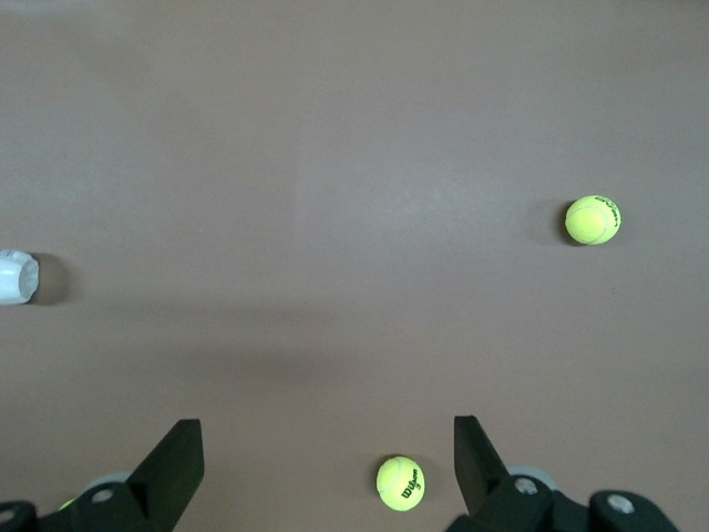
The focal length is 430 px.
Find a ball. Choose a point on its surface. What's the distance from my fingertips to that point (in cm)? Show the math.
Where the fingertips would meet: at (328, 423), depth ≈ 16.4 cm
Ball: at (400, 483), depth ≈ 57.9 cm
Ahead = object depth - fingertip depth = 57.9 - 16.4 = 41.5 cm
Right of the fingertips ≈ 7.0 cm
Down from the fingertips ≈ 23.3 cm
Straight-line distance = √(ahead² + right² + down²) = √(41.5² + 7.0² + 23.3²) = 48.1 cm
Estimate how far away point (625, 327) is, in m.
0.619
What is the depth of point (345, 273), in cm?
61.8
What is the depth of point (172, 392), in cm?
63.1
